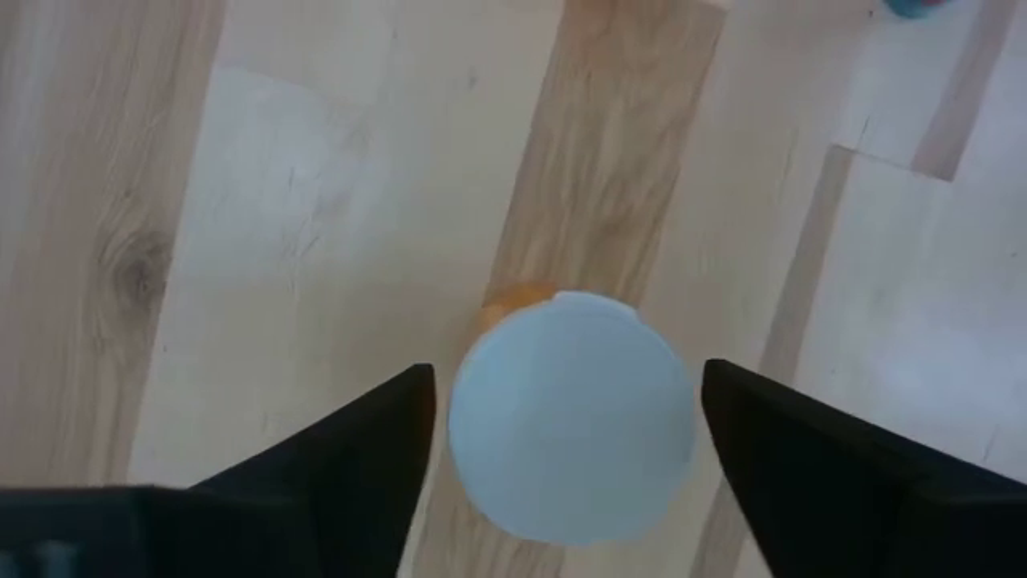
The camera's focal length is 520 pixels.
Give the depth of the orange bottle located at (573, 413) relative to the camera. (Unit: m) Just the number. 0.090
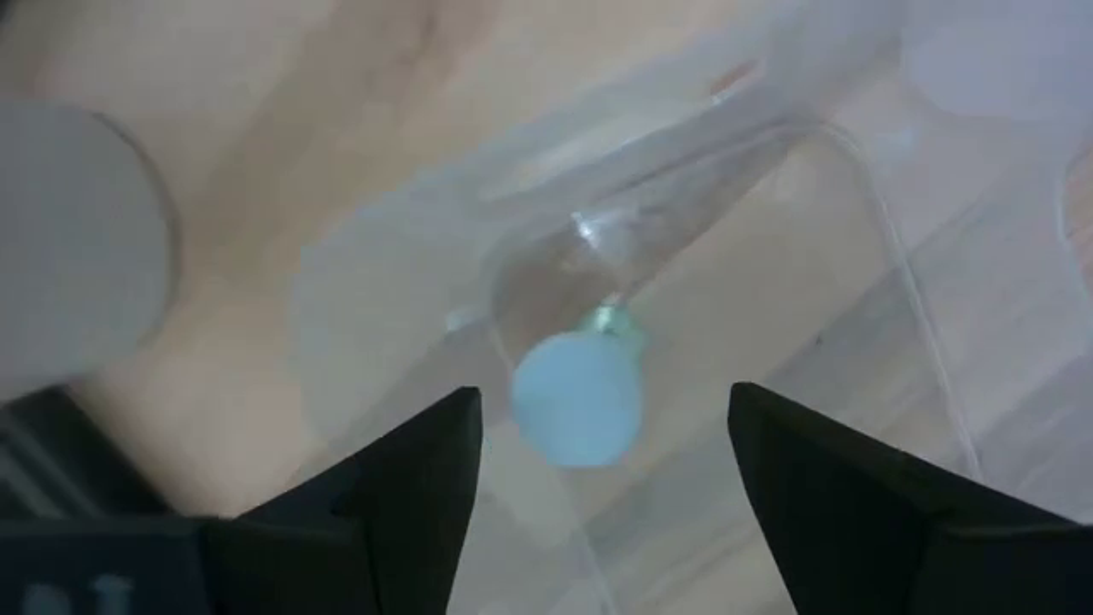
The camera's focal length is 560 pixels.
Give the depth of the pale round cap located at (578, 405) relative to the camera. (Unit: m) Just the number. 0.105
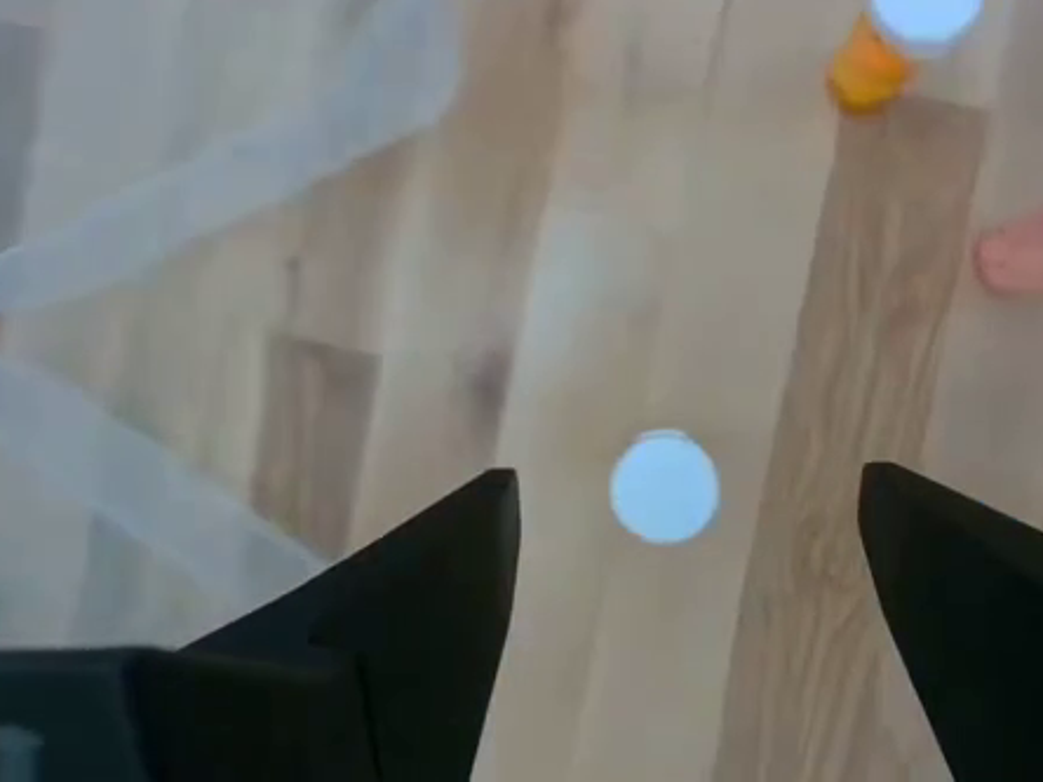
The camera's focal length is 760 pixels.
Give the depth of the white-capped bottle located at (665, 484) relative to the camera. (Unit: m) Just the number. 0.179
